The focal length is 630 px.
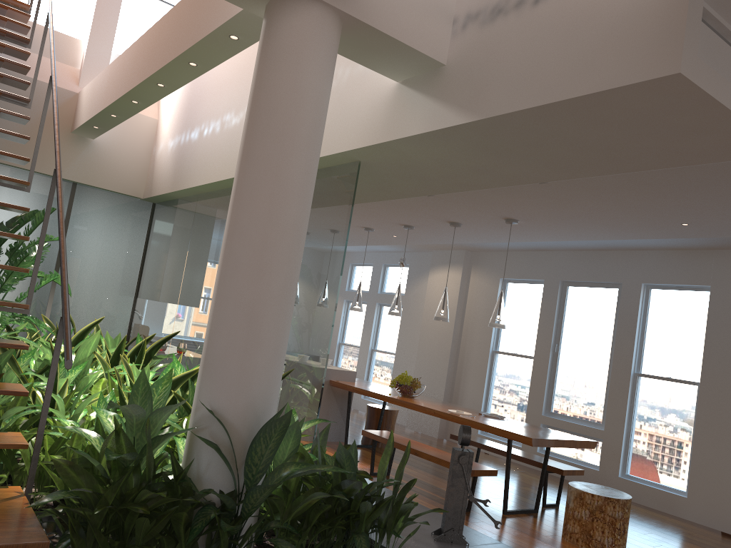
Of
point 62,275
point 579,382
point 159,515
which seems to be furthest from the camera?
point 579,382

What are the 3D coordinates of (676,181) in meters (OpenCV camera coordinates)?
(1.91, -0.57, 3.89)

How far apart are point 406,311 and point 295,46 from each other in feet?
25.7

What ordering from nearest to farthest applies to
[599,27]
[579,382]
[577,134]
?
[599,27]
[577,134]
[579,382]

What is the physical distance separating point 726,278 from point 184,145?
5395 millimetres

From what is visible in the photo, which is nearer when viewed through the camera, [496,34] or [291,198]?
[291,198]

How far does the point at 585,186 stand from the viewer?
4317 mm

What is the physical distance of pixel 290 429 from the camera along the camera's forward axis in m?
2.63

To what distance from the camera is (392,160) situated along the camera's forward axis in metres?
3.50

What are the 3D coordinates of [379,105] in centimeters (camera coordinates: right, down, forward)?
(7, -87, 329)

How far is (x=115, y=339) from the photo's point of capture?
5.36m

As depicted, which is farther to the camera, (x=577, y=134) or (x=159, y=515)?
(x=577, y=134)

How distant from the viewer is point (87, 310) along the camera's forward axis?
20.1ft

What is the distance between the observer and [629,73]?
6.98ft

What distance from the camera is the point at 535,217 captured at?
5.49m

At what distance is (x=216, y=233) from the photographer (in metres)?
5.06

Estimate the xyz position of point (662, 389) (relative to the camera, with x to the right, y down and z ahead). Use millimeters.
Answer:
(3153, 1222, 6712)

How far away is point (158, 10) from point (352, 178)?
18.1ft

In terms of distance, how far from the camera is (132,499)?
220cm

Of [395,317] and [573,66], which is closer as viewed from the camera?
[573,66]

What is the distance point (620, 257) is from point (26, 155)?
6272mm

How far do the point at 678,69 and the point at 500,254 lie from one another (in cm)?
685

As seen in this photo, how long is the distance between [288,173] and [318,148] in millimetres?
203
